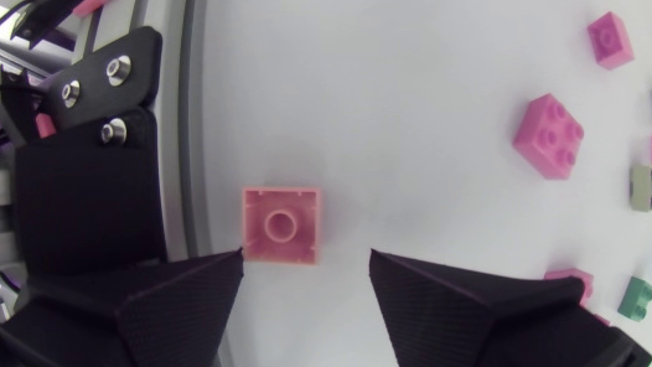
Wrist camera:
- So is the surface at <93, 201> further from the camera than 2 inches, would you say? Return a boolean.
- true
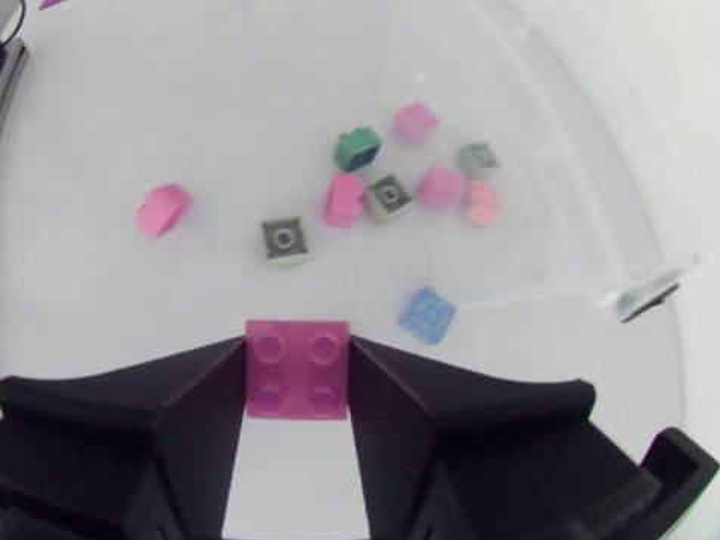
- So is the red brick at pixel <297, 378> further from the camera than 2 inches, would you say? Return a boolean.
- true
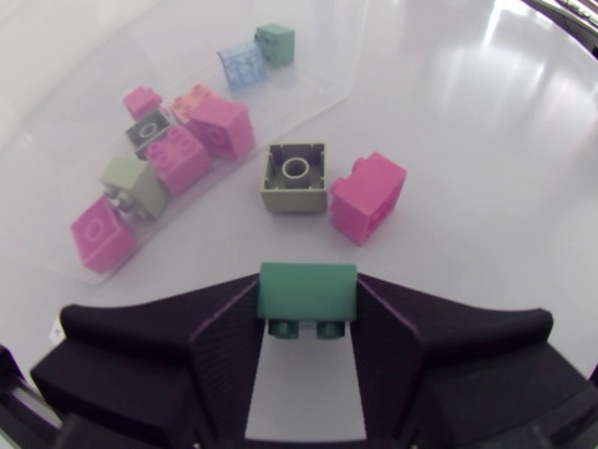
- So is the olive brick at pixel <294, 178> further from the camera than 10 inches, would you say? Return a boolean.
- false
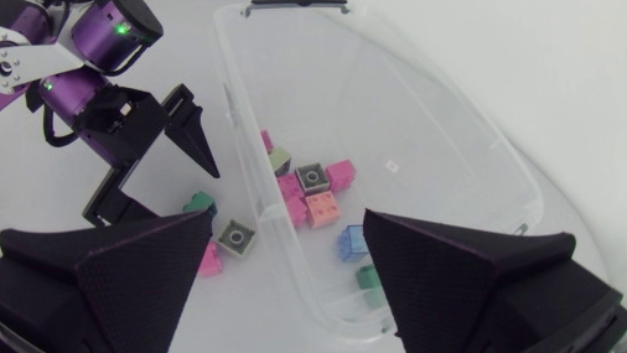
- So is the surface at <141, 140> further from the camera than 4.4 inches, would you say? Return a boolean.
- true
